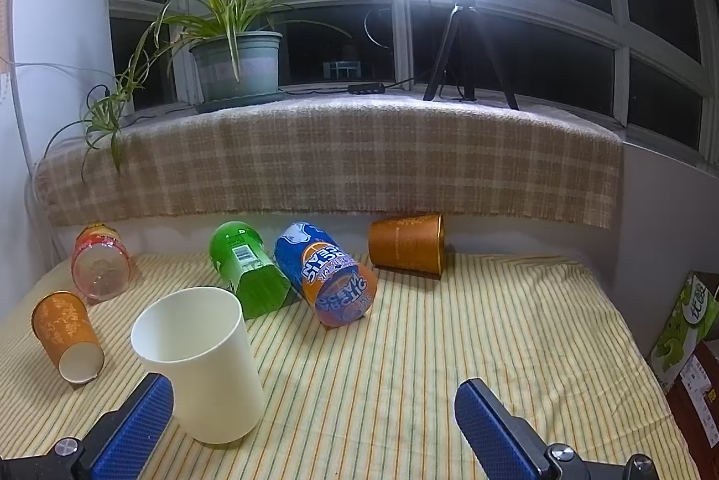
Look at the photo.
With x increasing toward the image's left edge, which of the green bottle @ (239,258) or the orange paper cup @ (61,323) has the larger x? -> the orange paper cup
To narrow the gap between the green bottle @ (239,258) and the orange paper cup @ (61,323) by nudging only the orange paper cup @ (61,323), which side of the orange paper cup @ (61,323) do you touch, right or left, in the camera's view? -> left
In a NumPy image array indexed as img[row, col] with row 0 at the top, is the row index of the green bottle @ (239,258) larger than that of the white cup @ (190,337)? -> no
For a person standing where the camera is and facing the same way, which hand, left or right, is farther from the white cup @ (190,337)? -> right
